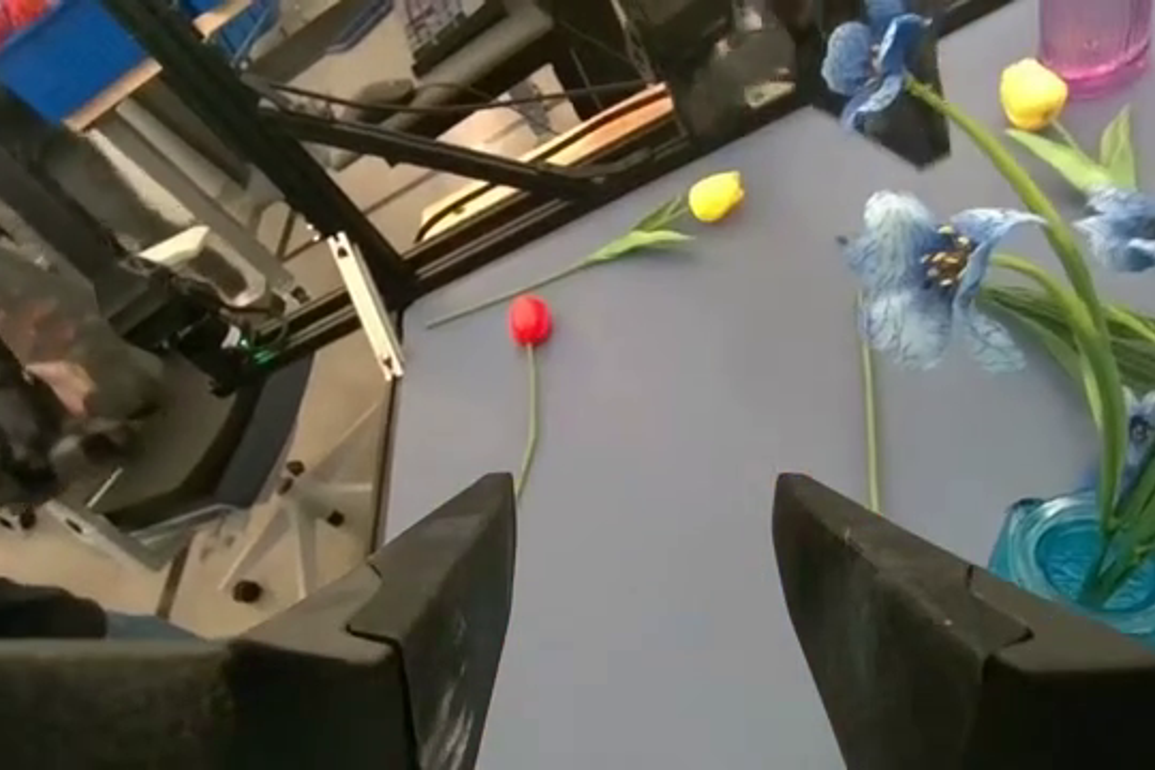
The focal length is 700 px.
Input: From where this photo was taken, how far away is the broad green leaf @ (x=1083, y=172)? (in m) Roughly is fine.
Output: 0.42 metres
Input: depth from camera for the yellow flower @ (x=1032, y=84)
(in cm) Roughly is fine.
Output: 46 centimetres
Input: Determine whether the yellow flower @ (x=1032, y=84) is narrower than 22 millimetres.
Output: No
